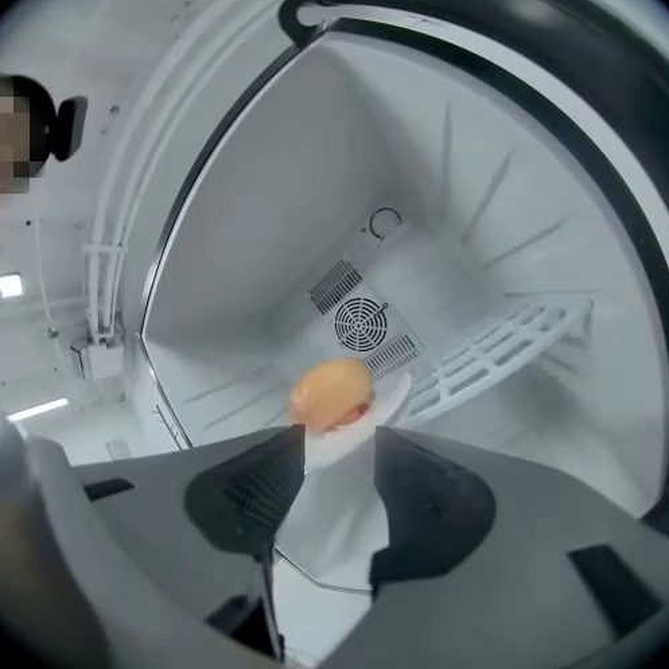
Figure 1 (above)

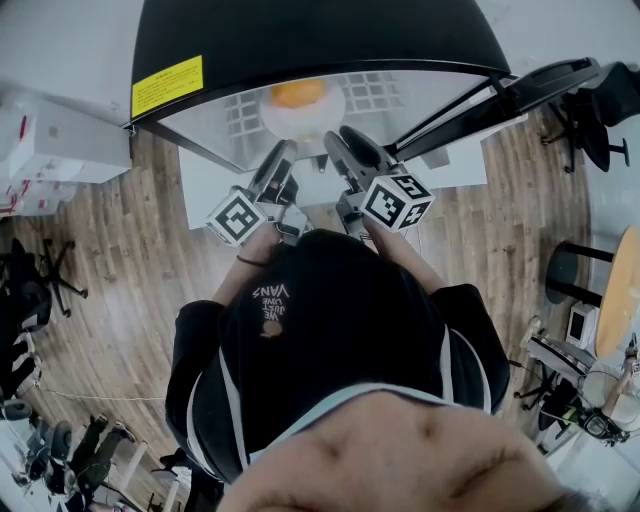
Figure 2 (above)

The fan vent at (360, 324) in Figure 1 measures 8.2 centimetres across.
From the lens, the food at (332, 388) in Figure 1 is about 16.2 centimetres away.
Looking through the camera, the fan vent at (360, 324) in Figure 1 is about 30.7 centimetres away.
